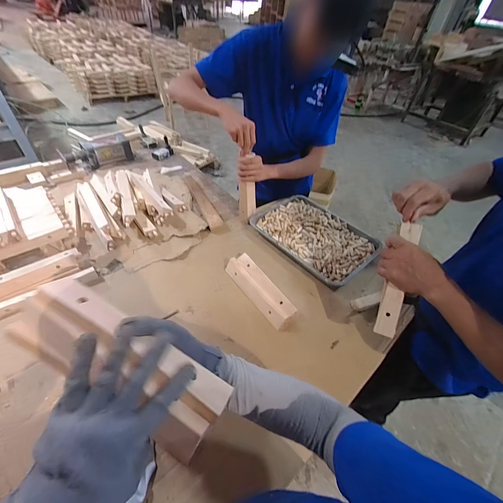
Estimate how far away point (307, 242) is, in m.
0.897
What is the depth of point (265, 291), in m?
0.734
